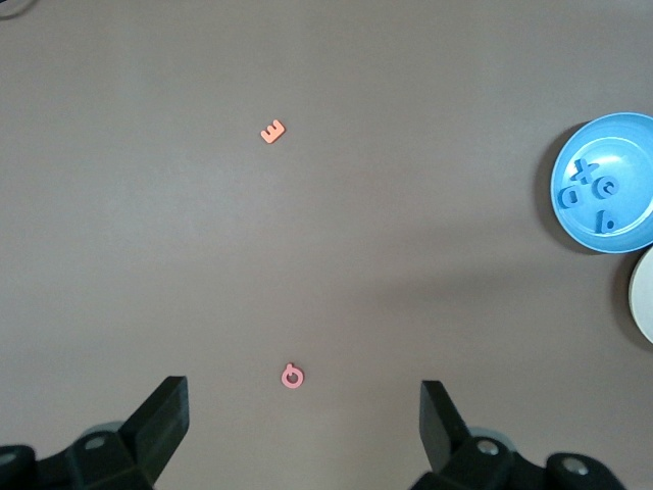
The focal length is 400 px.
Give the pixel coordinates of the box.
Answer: not in this picture
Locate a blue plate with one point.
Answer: 634,231
